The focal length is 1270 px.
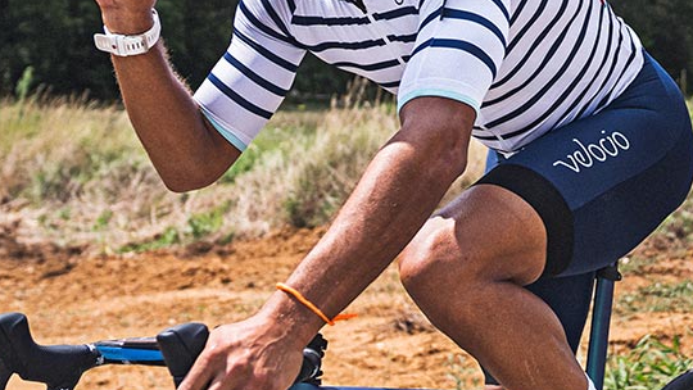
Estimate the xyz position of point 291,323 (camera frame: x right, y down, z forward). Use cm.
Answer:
(-7, 18, 178)

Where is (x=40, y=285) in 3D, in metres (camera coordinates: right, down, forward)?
(-2.24, 0.67, 9.79)

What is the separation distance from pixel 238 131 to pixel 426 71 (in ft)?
2.45

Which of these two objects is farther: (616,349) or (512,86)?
(616,349)

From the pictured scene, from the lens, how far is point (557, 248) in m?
2.26

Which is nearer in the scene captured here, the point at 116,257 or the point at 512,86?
the point at 512,86

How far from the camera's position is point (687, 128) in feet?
8.83

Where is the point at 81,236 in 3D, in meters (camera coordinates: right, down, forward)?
(-2.29, 0.36, 11.53)

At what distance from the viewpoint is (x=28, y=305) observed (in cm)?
915

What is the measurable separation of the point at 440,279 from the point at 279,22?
2.76 ft

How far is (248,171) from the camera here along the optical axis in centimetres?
1227

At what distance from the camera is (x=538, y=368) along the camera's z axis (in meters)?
2.16

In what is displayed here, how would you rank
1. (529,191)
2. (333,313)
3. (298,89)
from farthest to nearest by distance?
(298,89) > (529,191) > (333,313)

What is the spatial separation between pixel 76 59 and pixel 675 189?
39531 millimetres

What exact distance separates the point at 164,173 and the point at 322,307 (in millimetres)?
958

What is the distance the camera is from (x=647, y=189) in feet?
8.16

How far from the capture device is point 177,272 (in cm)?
962

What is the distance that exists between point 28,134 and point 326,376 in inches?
347

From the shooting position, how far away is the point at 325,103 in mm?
36989

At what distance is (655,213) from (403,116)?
74cm

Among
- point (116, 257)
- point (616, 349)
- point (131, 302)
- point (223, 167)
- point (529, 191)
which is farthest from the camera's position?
point (116, 257)

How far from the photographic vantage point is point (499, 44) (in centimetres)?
209
